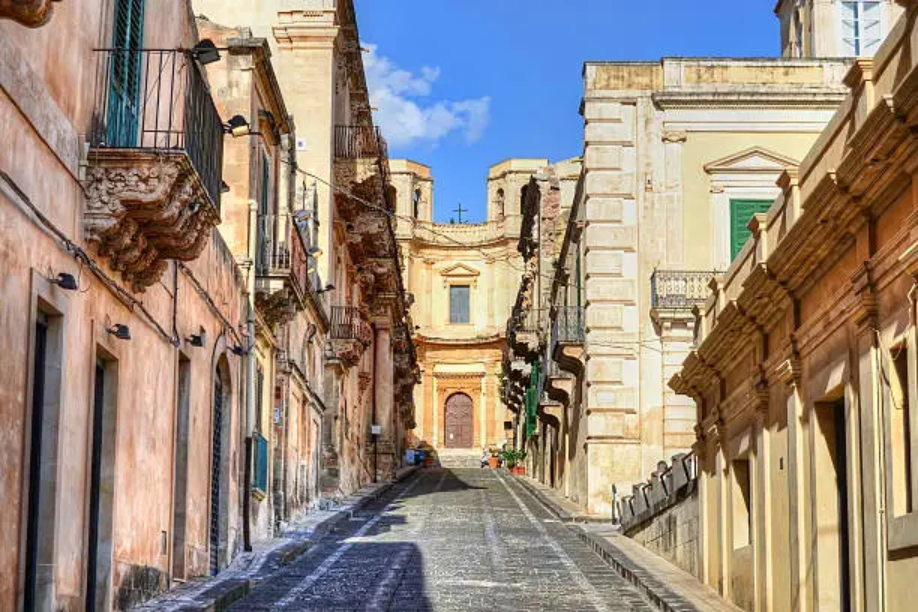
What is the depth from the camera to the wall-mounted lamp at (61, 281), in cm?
1074.2
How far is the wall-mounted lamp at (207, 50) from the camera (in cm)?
1366.4
